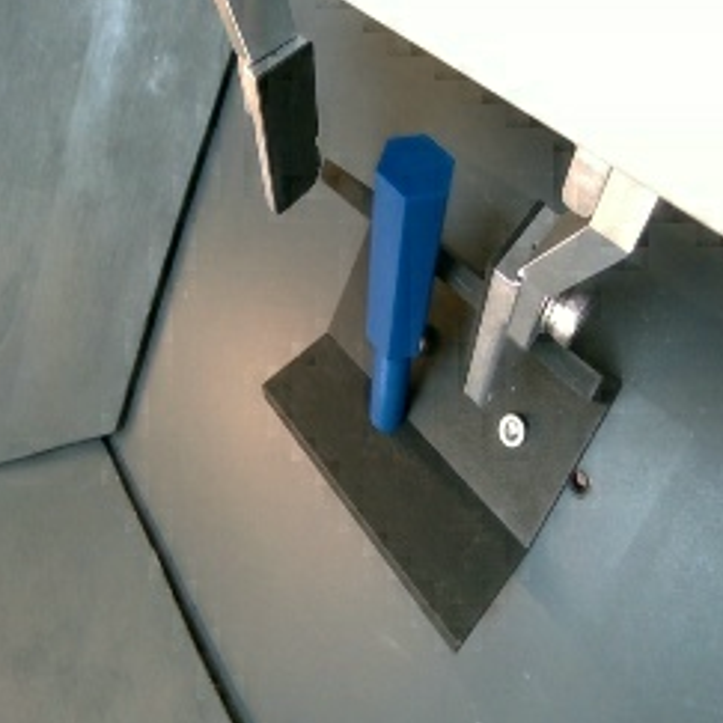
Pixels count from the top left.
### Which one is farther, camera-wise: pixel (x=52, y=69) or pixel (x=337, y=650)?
Pixel (x=52, y=69), I'd say.

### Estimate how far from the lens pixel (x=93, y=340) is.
It's about 33.5 cm away.

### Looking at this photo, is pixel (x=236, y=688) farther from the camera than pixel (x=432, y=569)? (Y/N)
Y.

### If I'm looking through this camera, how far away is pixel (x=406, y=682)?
The camera is 21.0 cm from pixel (x=406, y=682).

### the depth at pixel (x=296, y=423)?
Pixel (x=296, y=423) sits about 20.6 cm away.

